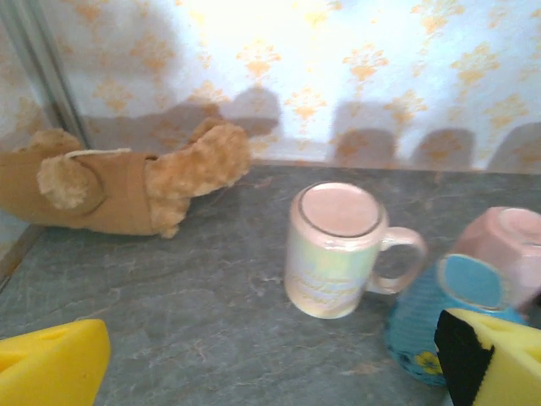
Prompt: If I put my fingers on the left side of the teal mug at (418, 313), from the camera's view, are they between the teal mug at (418, 313) and the teddy bear?
Response: yes

Prompt: If the pink mug at (503, 245) were removed, would the number of items to the right of the gripper, from the camera's view, go down?
Response: yes

Prompt: Which side edge of the image is the teddy bear not close to, left or right?
Response: right

Prompt: Placing a thin print of this photo face down on a lightbox and looking down through the paper, which side would the teal mug at (418, 313) appear on: left or right?
Response: left

Prompt: If a laser pointer held at the cream mug at (332, 249) put its dot on the pink mug at (503, 245), in which direction across the image was it shining, right or left?
Response: right

